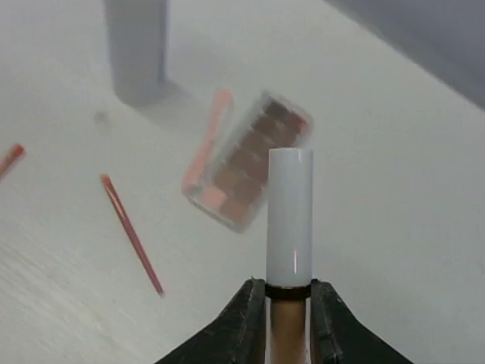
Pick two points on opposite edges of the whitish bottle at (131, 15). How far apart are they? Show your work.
Real size ≈ 4.1 cm
Edge pixels: (105, 15), (166, 15)
Size in the image = 166 - 105 = 61 px
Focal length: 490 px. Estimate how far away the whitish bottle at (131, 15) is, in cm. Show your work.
Distance from the camera = focal length · real size / size in the image = 490 · 4.1 / 61 = 32.9 cm
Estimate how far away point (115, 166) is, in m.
0.390
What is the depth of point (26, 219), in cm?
35.7
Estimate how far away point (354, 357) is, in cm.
8.6
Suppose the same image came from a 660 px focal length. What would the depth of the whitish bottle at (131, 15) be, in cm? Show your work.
Distance from the camera = focal length · real size / size in the image = 660 · 4.1 / 61 = 44.4 cm
